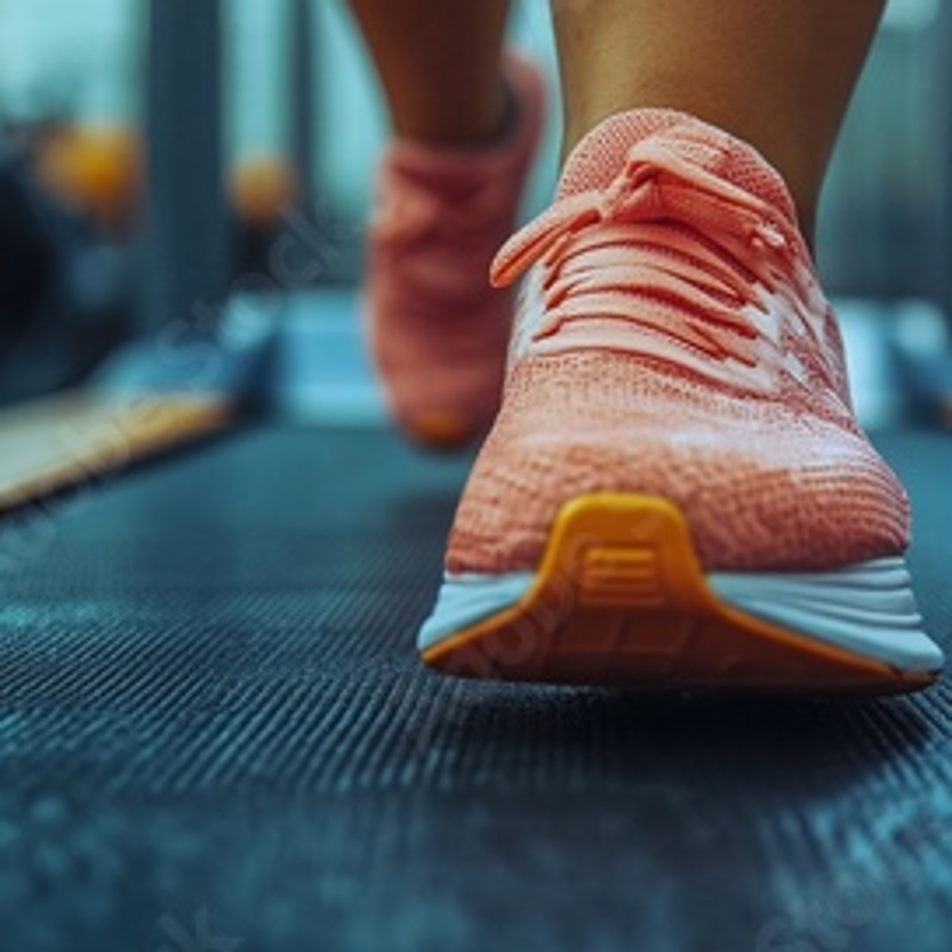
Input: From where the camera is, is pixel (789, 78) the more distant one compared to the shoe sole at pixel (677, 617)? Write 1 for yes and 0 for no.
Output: 1
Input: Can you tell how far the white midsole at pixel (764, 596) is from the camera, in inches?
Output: The white midsole at pixel (764, 596) is at a depth of 23 in.
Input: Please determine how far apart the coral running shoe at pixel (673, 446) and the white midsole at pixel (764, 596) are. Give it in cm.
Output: A straight line from the coral running shoe at pixel (673, 446) to the white midsole at pixel (764, 596) would be 4 cm long.
